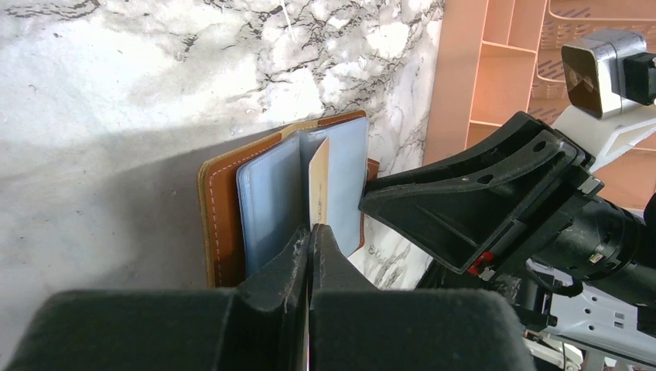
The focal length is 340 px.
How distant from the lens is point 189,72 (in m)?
0.12

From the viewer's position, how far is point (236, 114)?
0.464 feet

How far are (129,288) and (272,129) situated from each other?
0.09 meters

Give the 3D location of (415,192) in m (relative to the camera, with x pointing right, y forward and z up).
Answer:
(0.053, 0.212, -0.002)

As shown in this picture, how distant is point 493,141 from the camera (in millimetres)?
227

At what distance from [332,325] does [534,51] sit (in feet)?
1.35

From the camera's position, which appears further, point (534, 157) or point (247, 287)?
point (534, 157)

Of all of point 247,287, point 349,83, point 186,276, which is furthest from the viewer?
point 349,83

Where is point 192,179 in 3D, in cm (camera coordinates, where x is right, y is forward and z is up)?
(-5.4, 12.9, 0.4)

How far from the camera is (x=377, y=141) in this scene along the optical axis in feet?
0.86

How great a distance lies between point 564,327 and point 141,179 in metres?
0.47

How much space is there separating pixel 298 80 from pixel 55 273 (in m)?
0.13

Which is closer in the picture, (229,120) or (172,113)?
(172,113)

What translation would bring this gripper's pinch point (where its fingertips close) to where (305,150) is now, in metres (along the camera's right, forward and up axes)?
(-0.004, 0.002, 0.036)

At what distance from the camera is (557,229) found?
191mm

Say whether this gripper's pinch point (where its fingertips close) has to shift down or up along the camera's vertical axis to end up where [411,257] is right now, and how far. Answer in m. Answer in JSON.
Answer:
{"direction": "down", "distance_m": 0.062}

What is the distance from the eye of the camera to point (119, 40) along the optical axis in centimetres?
10.0

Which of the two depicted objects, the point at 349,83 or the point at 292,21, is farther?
the point at 349,83

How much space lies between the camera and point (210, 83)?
128 mm

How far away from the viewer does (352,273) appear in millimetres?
89

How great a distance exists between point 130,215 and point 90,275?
21mm

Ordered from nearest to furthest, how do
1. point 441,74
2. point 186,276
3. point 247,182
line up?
point 247,182 < point 186,276 < point 441,74

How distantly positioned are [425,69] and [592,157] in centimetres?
18.3

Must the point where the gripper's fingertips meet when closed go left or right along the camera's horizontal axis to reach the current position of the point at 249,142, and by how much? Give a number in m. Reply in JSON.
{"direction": "left", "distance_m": 0.029}

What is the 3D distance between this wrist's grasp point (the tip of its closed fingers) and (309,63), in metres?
0.09

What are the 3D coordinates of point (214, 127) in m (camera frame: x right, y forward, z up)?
(-0.047, 0.133, 0.025)

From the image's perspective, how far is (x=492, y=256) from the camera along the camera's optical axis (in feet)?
0.71
